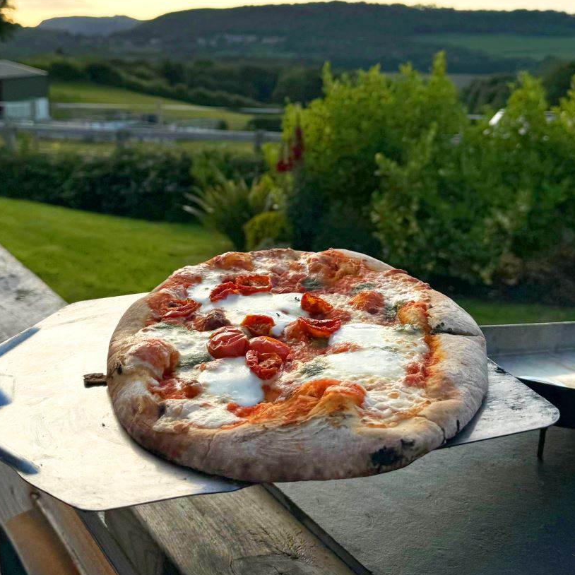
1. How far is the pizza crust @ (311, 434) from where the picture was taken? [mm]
613
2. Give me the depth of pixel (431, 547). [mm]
640
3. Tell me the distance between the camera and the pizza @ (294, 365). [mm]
697
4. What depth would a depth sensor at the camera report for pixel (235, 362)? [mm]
697
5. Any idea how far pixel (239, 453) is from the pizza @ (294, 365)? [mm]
111
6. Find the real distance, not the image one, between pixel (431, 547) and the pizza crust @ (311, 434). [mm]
130
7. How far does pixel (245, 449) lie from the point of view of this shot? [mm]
602
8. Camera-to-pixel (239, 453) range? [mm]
600
